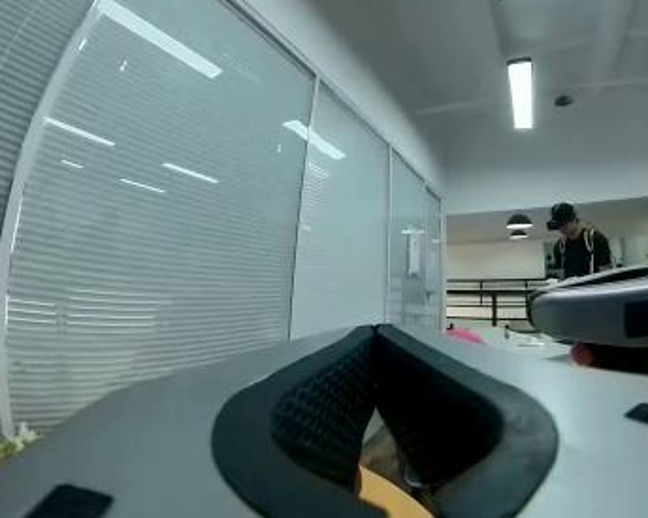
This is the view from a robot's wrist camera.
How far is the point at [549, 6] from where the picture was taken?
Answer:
1576 millimeters
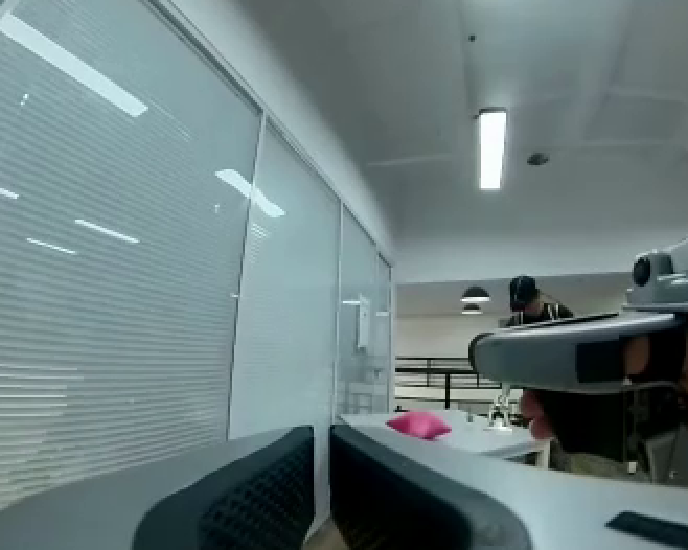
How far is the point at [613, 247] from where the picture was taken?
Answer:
3896 millimeters
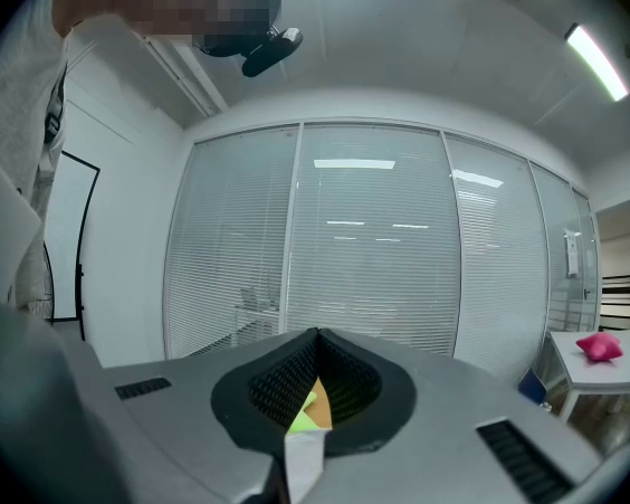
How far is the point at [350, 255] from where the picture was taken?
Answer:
1004 millimeters
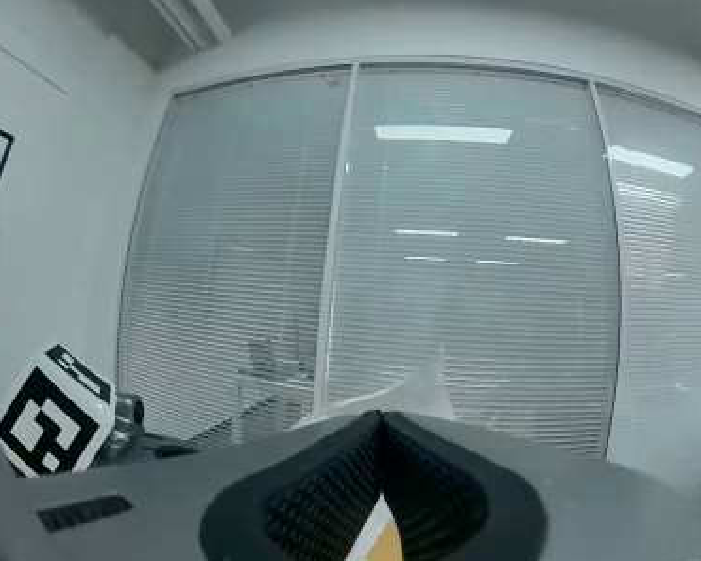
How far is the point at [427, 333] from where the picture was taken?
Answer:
976 millimeters
